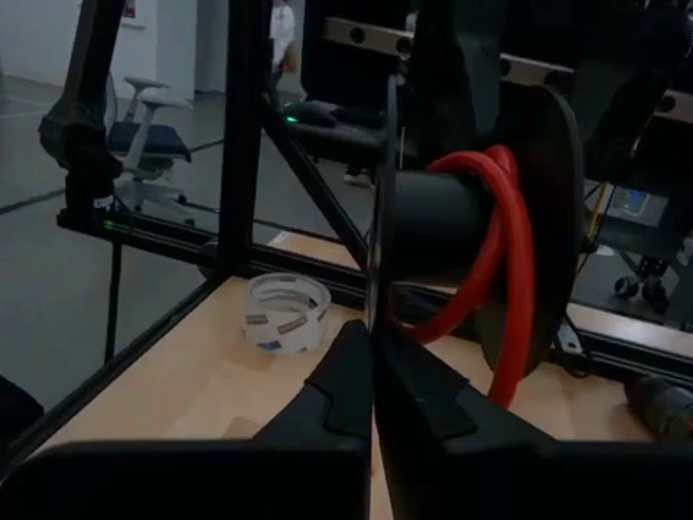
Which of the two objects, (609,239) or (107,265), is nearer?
(107,265)

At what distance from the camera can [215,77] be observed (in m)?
5.618

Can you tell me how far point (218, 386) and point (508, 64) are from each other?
36.2 centimetres

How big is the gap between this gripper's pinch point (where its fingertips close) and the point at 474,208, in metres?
0.042

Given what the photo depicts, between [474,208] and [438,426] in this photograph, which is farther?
[474,208]

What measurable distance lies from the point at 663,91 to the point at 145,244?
2.070 feet

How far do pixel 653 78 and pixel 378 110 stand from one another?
0.105 metres

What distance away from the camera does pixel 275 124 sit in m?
0.541

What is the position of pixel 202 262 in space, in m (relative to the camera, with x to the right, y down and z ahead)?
(-0.195, 0.003, 0.627)

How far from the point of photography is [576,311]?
67.9 centimetres

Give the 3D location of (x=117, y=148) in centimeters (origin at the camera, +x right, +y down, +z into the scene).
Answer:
(-111.1, -54.3, 222.1)

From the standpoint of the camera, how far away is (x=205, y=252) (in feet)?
2.064

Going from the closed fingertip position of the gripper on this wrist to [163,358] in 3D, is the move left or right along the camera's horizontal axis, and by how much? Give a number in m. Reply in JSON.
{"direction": "left", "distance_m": 0.186}

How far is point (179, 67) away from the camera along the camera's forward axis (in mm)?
5192

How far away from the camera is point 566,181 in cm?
10.5

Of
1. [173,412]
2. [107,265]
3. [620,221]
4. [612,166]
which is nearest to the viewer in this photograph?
[612,166]

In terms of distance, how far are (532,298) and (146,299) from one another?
6.200 feet

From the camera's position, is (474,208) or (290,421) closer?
(290,421)

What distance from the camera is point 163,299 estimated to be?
5.972 feet

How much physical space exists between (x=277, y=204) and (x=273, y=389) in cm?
268.4

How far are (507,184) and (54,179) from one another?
331.6 cm

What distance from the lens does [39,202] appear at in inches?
98.32

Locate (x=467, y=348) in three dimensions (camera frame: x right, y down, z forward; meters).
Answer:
(0.141, 0.105, 0.558)

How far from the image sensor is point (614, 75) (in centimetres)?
15.4

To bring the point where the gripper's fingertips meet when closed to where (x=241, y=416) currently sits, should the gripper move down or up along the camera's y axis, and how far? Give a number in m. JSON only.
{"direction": "down", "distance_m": 0.117}

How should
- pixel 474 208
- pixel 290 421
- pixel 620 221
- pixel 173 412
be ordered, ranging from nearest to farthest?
pixel 290 421 → pixel 474 208 → pixel 173 412 → pixel 620 221

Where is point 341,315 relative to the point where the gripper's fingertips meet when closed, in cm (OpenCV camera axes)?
(-1.3, 5.0, 47.1)
